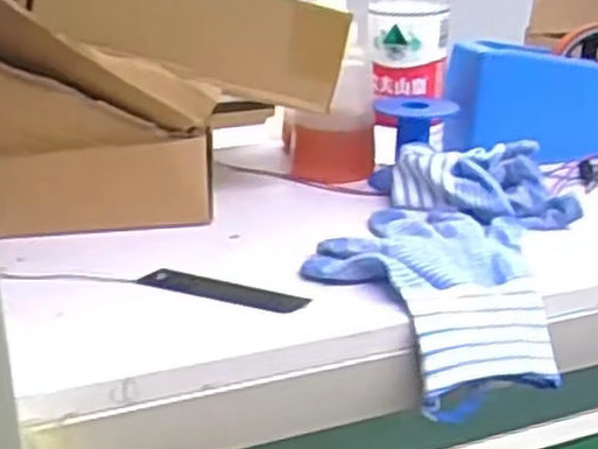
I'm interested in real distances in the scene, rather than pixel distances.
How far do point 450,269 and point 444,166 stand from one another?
0.427ft

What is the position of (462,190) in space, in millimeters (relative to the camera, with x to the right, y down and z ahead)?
(110, -23, 582)

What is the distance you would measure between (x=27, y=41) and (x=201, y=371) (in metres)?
0.224

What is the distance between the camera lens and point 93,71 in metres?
0.511

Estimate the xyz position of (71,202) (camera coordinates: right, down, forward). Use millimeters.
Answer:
(-149, -15, 554)

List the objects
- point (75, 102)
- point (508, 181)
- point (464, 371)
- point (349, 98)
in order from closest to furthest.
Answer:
point (464, 371), point (75, 102), point (508, 181), point (349, 98)

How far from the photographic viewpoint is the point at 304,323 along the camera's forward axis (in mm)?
446

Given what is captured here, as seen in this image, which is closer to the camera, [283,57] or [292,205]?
[283,57]

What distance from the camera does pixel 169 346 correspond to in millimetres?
429

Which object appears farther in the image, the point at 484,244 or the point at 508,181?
the point at 508,181

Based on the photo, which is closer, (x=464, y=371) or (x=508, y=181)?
(x=464, y=371)

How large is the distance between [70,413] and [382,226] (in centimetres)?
25.5

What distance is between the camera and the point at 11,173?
535 mm

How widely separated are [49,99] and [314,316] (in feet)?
0.703

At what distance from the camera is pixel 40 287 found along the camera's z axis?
48.0cm

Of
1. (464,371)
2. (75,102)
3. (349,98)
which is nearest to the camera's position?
(464,371)

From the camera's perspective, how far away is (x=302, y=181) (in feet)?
2.197

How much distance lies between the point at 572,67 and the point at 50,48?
43.7cm

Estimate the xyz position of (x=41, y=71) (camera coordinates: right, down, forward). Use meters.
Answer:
(-0.155, -0.092, 0.505)

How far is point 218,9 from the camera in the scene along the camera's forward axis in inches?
21.46

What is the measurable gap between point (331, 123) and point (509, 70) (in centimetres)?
15.3

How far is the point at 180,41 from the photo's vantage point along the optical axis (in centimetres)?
54.6

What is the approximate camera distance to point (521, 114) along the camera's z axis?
714 mm
